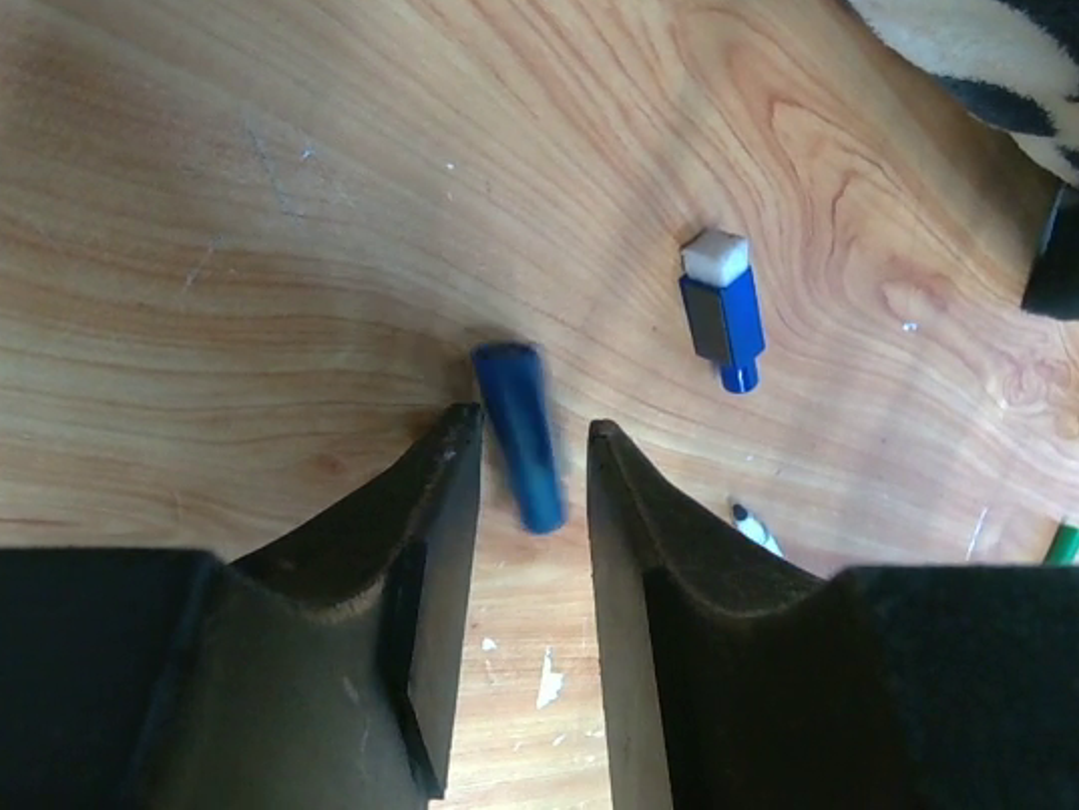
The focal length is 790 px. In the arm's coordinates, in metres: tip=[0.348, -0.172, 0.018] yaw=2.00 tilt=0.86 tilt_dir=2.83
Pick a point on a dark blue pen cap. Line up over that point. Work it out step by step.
Dark blue pen cap: at (509, 368)
Where the gripper would land: (525, 430)
Gap right in the image ≈ -0.003 m
Gap up in the image ≈ 0.012 m
Image right, in the arm's axes = (cos(yaw), sin(yaw)) = (cos(2.00), sin(2.00)) = (-0.416, 0.909)
Image up, in the arm's axes = (-sin(yaw), cos(yaw)) = (-0.909, -0.416)
Move = gap right × image right + gap up × image up = -0.003 × (-0.416, 0.909) + 0.012 × (-0.909, -0.416) = (-0.010, -0.008) m
Goal = tip + move = (0.348, -0.172) + (-0.010, -0.008) = (0.338, -0.180) m
Length of the move = √((-0.010)² + (-0.008)²) = 0.013 m
Lined up to begin with (within 0.02 m)? 0.013 < 0.02, so yes
